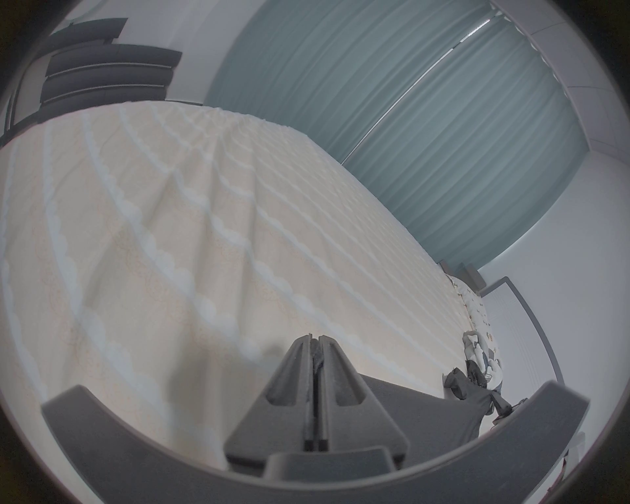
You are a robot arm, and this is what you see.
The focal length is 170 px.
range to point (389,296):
322 millimetres.
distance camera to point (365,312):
244 millimetres.
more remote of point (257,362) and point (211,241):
Point (211,241).
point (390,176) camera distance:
1214 millimetres.
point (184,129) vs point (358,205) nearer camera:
Point (184,129).
